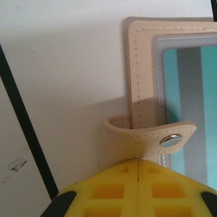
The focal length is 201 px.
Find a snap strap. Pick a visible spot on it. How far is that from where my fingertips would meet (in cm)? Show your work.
Where the fingertips would meet: pixel (138, 169), depth ≈ 9.4 cm
Snap strap: pixel (169, 137), depth ≈ 8.9 cm
Ahead = object depth - fingertip depth = 8.9 - 9.4 = -0.5 cm
Right of the fingertips ≈ 1.4 cm
Down from the fingertips ≈ -1.6 cm
Straight-line distance = √(ahead² + right² + down²) = √((-0.5)² + 1.4² + (-1.6)²) = 2.2 cm
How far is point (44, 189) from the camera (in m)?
0.082
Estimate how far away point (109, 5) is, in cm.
8.2
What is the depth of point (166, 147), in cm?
9.1
